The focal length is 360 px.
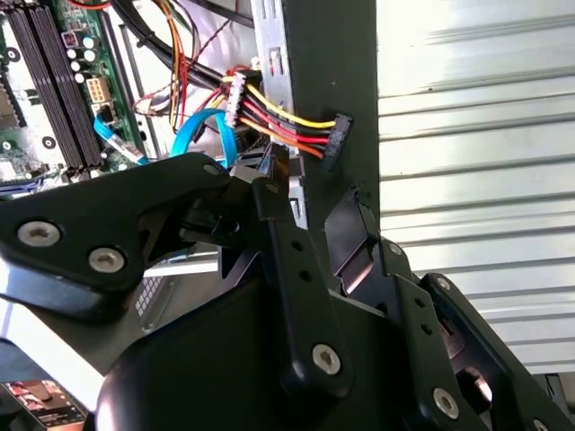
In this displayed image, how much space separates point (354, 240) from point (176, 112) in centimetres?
19.3

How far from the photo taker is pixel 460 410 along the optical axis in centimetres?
7.0

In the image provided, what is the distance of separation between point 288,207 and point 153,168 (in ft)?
0.137

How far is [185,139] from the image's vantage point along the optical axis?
176 millimetres

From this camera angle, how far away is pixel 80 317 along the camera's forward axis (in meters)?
0.064

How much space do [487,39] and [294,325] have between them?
344mm

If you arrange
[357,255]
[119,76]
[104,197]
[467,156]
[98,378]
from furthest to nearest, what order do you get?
[467,156]
[119,76]
[357,255]
[104,197]
[98,378]

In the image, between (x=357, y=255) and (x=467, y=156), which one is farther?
(x=467, y=156)

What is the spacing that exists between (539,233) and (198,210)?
0.417m

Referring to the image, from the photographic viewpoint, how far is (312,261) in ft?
0.289

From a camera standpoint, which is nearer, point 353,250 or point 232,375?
point 232,375

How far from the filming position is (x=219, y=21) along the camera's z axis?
305 mm

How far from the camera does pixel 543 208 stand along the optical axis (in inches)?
14.79

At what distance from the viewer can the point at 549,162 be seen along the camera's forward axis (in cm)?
35.3

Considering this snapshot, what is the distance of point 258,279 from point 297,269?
1.0 centimetres

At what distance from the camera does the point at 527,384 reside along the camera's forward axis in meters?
0.091

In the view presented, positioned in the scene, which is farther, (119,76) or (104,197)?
(119,76)

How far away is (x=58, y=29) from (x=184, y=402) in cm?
35.2

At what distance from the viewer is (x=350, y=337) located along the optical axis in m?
0.082

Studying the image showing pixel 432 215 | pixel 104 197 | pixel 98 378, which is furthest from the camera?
pixel 432 215

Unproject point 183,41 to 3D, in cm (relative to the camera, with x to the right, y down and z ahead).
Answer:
(-8.6, -14.4, 29.6)

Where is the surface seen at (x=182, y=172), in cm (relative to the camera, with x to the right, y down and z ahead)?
(-2.9, -1.2, 10.1)

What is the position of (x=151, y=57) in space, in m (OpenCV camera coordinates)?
(-0.120, -0.140, 0.315)
